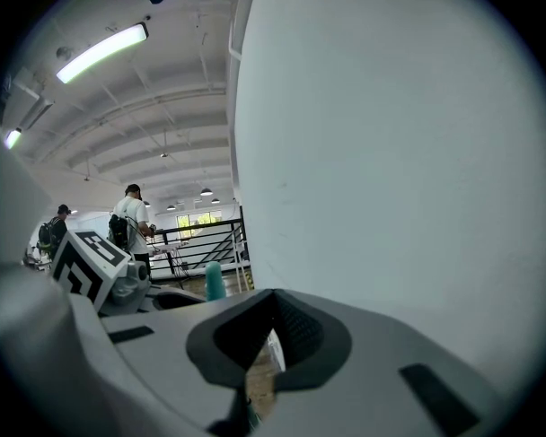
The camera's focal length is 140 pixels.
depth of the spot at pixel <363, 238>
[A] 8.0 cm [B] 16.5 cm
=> A
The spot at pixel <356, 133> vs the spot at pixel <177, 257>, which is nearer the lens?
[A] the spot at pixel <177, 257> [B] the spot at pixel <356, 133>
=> B
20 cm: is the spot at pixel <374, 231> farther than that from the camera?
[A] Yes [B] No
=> B
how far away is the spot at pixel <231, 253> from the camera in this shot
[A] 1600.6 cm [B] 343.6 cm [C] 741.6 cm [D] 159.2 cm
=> B
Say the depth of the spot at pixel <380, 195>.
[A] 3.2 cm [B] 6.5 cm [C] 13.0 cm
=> B
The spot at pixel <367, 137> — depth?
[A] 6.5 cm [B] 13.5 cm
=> A
